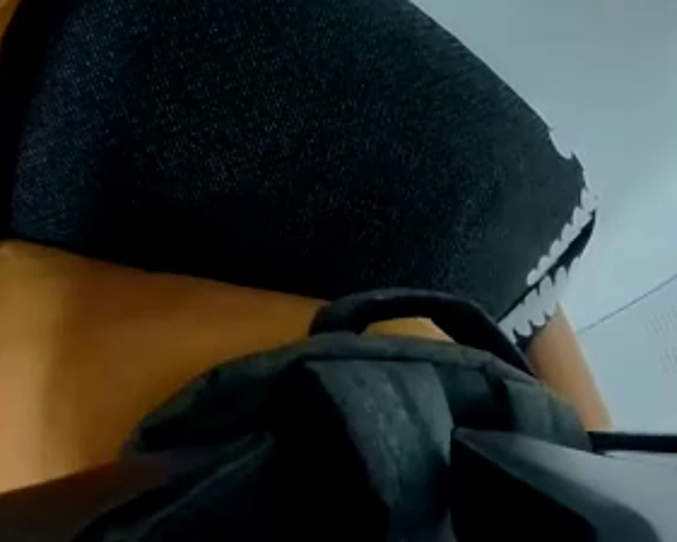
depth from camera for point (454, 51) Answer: Seen from the camera, point (454, 51) lies at a depth of 20 cm.
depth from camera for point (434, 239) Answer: Seen from the camera, point (434, 239) lies at a depth of 25 cm.
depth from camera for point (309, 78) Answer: Seen from the camera, point (309, 78) lies at a depth of 17 cm.
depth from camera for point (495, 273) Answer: Seen from the camera, point (495, 273) lies at a depth of 30 cm.
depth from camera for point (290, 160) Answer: Seen from the camera, point (290, 160) lies at a depth of 19 cm.
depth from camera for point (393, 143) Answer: Seen from the camera, point (393, 143) lies at a depth of 20 cm.
